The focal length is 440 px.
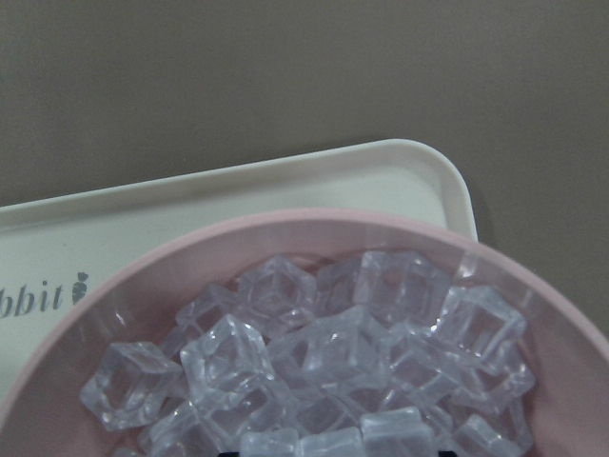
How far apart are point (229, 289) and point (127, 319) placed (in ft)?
0.121

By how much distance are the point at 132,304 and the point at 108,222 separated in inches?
3.90

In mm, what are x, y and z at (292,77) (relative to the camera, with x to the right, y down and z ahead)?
(-6, -79, 227)

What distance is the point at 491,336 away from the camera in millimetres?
143

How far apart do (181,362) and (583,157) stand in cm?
21.1

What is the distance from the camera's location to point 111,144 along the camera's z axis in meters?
0.227

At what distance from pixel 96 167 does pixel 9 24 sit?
9.2cm

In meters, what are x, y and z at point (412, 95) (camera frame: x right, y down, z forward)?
(0.055, -0.069, 0.225)

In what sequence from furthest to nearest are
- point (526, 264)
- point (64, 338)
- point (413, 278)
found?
1. point (526, 264)
2. point (413, 278)
3. point (64, 338)

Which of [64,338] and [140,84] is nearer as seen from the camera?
[64,338]

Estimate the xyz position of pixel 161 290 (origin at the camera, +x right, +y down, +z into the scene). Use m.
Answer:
(-0.047, 0.020, 0.146)

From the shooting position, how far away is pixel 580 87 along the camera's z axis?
223mm

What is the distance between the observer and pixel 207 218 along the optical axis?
22.4 cm

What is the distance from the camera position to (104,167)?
0.227m

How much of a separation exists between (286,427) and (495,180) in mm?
154

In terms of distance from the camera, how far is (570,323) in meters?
0.123

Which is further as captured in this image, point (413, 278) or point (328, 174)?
point (328, 174)

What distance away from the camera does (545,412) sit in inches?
6.22

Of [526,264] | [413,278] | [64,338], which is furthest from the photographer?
[526,264]

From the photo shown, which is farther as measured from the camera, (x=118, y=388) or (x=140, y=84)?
(x=140, y=84)

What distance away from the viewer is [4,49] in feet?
0.760

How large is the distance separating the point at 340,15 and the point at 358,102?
0.046 m

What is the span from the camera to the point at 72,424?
15.0 cm
